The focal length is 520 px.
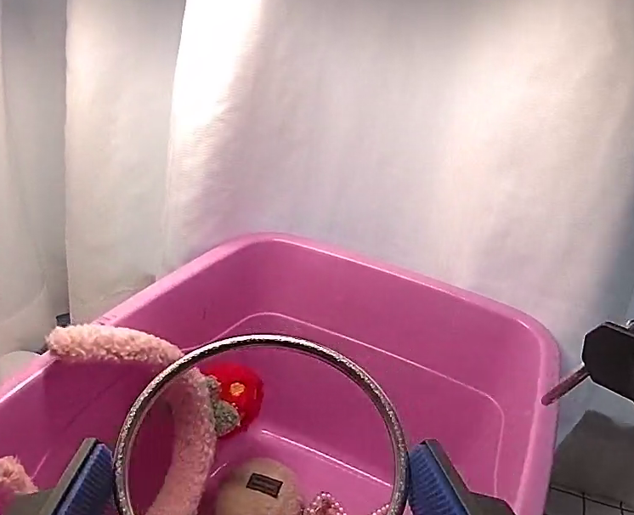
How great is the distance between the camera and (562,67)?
0.26 m

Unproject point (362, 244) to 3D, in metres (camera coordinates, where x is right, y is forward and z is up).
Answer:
(0.035, 0.405, 0.010)

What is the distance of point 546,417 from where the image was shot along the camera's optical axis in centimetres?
24.1

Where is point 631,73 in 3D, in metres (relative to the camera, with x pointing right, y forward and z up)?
(0.169, 0.230, 0.101)

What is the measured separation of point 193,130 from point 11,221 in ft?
0.75

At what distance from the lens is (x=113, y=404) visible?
27.8 centimetres

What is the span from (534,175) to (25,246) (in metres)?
0.44

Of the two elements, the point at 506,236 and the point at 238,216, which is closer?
the point at 506,236

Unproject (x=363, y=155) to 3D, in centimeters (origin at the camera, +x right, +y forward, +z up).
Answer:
(3.4, 37.5, 7.5)

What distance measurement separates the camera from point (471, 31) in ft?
1.03

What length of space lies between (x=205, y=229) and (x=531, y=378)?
22.9cm

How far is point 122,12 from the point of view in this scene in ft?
1.16

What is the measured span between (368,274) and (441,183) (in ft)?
0.28

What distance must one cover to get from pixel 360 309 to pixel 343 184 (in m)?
0.09

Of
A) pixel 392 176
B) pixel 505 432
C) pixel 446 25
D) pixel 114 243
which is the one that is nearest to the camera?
pixel 505 432

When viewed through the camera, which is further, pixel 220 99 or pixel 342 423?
pixel 342 423

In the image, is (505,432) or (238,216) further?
(238,216)

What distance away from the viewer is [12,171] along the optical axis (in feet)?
1.34

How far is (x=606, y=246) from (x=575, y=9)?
13.5 cm

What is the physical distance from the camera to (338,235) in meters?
0.40

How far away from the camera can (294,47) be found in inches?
12.68

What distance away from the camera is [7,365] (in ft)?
1.42

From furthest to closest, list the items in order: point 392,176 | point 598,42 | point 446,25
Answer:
point 392,176 → point 446,25 → point 598,42
